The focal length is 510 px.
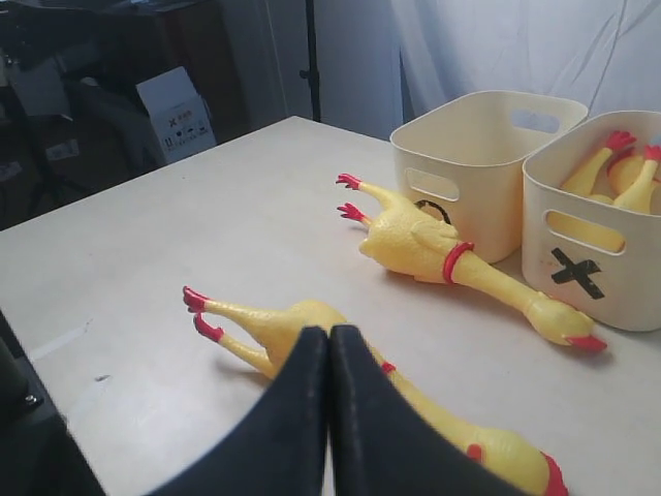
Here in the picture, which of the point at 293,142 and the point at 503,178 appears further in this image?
the point at 293,142

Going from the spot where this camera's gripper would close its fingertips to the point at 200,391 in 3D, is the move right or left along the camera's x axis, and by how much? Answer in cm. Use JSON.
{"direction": "left", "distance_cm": 13.1}

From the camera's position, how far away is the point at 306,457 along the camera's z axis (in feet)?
0.22

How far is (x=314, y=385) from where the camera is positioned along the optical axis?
8.8 centimetres

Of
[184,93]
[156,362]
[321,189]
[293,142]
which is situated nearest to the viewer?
[156,362]

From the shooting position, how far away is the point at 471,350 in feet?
1.70

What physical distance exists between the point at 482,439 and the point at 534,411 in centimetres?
9.2

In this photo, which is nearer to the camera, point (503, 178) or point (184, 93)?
point (503, 178)

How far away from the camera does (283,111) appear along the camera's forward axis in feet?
6.58

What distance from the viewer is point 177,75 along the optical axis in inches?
69.34

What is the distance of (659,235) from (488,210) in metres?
0.18

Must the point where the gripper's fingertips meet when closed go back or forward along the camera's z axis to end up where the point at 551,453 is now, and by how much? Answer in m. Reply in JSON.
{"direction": "forward", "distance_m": 0.296}

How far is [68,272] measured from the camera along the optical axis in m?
0.74

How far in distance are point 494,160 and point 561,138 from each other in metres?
0.20

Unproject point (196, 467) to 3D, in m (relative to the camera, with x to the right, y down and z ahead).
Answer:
(-0.017, 0.031, 0.065)

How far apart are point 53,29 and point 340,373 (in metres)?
2.50

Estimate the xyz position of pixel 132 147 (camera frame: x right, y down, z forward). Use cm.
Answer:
(-74.4, -30.0, 194.1)

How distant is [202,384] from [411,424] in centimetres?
48.8

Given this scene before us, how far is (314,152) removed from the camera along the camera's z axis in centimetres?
101.7

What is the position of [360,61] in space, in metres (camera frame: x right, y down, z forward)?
(0.095, -0.484, 1.498)

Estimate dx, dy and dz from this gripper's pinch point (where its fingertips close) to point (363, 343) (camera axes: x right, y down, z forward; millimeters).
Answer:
(5, -10, -16)

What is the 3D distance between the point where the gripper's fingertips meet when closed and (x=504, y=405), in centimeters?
39.5

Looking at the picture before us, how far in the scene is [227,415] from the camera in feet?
1.60

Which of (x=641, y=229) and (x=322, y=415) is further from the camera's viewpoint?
(x=641, y=229)

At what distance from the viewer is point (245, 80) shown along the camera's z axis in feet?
7.00

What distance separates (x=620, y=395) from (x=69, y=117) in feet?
7.52

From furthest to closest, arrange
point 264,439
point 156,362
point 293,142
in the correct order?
point 293,142 → point 156,362 → point 264,439
